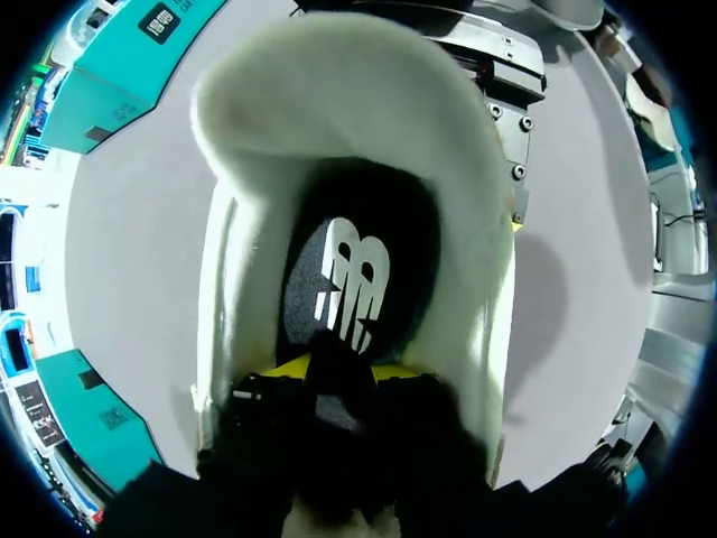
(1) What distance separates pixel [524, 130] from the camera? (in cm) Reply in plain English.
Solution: From the viewpoint of this photo, pixel [524, 130] is 5.9 cm away.
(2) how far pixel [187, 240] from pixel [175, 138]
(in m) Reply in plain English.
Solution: The distance from pixel [187, 240] to pixel [175, 138] is 0.106 m.
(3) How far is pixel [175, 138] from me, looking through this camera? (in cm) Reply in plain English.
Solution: In this image, the depth of pixel [175, 138] is roughly 14.9 cm.
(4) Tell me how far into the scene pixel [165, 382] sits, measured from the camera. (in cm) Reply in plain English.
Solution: The distance between the lens and pixel [165, 382] is 16.2 cm.
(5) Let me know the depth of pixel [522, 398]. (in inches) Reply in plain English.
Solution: Pixel [522, 398] appears at a camera distance of 4.8 in.
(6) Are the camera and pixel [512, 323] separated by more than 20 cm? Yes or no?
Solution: No.
